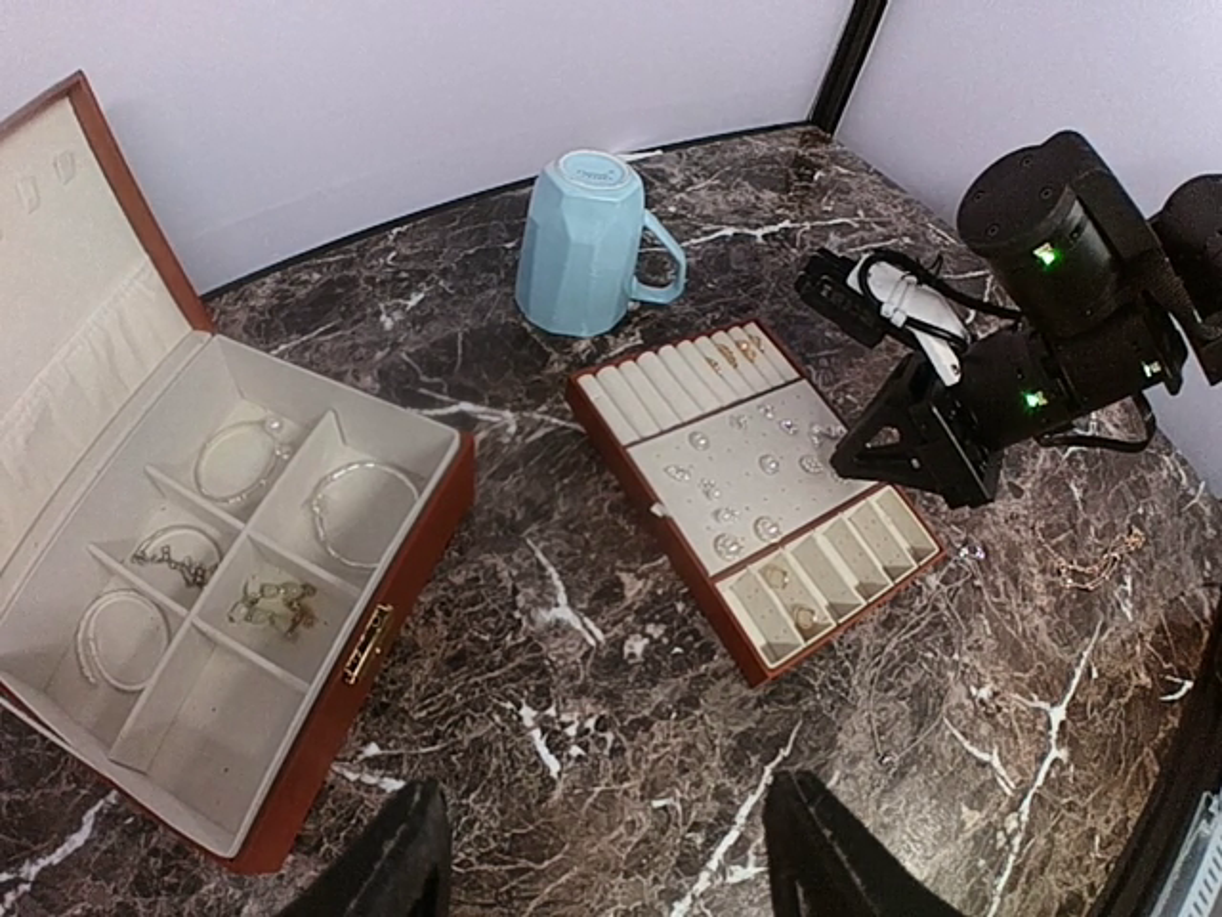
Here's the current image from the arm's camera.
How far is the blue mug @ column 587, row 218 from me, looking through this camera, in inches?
14.8 in
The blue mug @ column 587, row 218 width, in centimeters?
9.9 cm
